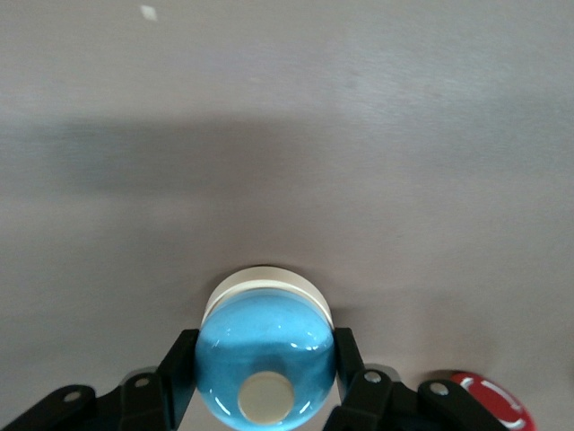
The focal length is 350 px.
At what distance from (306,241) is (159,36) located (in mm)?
101

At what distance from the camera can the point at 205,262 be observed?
0.508 ft

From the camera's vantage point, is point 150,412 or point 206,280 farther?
point 206,280

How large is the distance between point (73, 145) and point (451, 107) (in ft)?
0.512

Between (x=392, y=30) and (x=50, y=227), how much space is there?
0.163 metres

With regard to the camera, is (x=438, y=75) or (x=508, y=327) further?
(x=508, y=327)

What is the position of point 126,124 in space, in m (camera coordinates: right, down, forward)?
(-0.066, -0.037, 0.139)

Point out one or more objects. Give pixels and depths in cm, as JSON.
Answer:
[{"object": "bell", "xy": [265, 358], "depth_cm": 12.3}]

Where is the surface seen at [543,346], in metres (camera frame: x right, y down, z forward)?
(0.128, 0.065, 0.173)

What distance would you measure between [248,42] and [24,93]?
9.0cm

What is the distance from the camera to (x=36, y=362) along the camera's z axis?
6.46 inches

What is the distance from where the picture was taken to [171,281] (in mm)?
157

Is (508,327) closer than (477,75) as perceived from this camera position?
No

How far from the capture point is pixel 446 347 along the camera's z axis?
171mm

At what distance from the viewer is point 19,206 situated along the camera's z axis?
0.477 feet

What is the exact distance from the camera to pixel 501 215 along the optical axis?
15.5cm

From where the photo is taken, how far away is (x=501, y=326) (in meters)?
0.169

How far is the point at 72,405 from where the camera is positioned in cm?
9.9
